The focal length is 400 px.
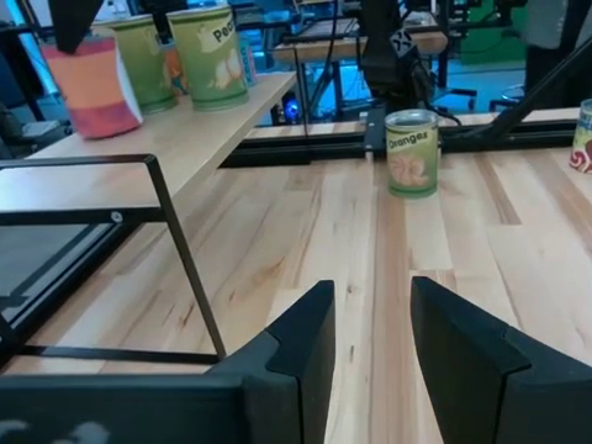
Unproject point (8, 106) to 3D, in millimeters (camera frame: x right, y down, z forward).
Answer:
(-2383, -959, 3549)

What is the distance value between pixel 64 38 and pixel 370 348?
1.207 ft

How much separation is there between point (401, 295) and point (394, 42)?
1.177ft

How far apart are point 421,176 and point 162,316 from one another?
0.341 metres

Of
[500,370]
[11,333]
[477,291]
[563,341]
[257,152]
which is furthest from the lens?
[257,152]

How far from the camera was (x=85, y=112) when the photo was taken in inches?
15.72

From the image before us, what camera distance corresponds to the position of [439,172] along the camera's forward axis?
22.37 inches

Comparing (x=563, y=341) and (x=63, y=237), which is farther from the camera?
(x=63, y=237)

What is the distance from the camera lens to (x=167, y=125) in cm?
42.6

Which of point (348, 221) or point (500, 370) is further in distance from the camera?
point (348, 221)

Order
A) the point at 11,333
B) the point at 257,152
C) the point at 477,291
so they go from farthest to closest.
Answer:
the point at 257,152 → the point at 11,333 → the point at 477,291

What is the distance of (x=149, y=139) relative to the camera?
39.1cm

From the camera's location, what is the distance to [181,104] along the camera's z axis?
50.1 cm

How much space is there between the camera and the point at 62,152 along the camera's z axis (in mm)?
394

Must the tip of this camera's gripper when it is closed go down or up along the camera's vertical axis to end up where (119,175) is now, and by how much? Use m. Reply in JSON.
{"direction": "up", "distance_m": 0.055}

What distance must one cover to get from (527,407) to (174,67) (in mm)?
538

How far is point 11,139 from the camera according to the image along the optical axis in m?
3.344

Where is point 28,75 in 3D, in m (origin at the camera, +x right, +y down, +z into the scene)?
(-2.262, -1.245, 3.619)

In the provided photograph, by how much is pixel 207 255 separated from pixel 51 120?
387.5 cm

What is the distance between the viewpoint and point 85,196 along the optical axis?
293 millimetres

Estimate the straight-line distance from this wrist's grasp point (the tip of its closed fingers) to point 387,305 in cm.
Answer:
26.5

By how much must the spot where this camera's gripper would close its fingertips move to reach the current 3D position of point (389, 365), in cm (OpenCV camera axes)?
(5.2, 9.2, 19.6)

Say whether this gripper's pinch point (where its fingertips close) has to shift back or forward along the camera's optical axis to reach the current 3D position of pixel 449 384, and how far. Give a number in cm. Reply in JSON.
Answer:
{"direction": "back", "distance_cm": 3.2}

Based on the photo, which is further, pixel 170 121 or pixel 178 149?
pixel 170 121

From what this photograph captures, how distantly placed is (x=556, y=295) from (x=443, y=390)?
1.075 feet

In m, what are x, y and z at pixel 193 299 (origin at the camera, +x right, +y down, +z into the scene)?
(-0.102, 0.077, 0.412)

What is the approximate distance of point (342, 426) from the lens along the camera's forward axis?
26.9cm
